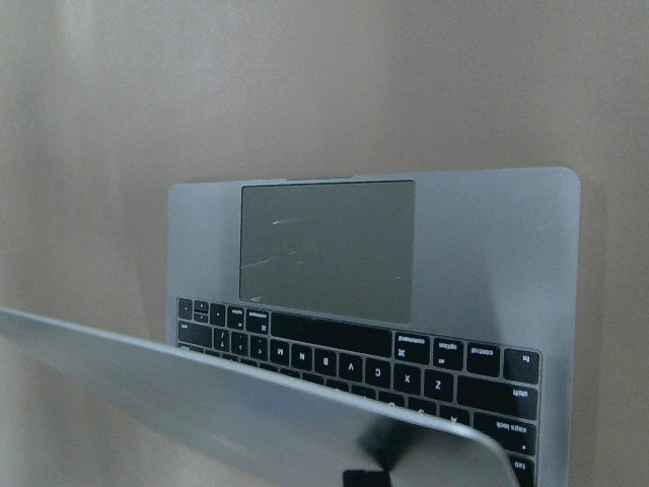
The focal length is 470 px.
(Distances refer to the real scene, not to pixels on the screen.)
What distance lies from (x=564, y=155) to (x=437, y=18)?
0.11 m

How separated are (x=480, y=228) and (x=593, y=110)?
78mm

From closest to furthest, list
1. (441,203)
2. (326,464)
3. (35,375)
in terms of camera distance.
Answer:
(326,464) → (441,203) → (35,375)

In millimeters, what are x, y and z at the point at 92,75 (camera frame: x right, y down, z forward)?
(-230, -164, 461)

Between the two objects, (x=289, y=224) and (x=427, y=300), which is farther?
(x=289, y=224)

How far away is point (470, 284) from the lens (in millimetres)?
255

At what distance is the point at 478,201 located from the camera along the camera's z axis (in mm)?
253

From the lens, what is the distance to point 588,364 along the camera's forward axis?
23.1 cm

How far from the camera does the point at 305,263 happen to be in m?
0.32

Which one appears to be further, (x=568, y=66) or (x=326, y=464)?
(x=568, y=66)

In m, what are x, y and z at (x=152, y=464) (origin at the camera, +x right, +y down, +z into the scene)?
(-0.155, 0.199, 0.419)

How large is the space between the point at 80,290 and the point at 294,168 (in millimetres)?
290

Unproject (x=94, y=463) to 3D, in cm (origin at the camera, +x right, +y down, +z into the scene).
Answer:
(-23.2, 22.2, 46.9)

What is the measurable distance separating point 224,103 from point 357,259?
16.9cm

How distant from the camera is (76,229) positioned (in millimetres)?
479

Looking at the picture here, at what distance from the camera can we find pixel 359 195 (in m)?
0.29

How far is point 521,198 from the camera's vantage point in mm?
241

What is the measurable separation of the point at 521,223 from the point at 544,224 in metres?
0.01

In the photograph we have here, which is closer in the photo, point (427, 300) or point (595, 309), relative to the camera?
point (595, 309)

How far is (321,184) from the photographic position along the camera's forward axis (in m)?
0.31

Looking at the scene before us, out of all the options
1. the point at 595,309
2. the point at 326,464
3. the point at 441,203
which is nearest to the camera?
the point at 326,464

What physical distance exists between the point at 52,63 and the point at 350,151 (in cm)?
39.2

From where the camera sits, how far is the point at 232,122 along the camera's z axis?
36.0cm
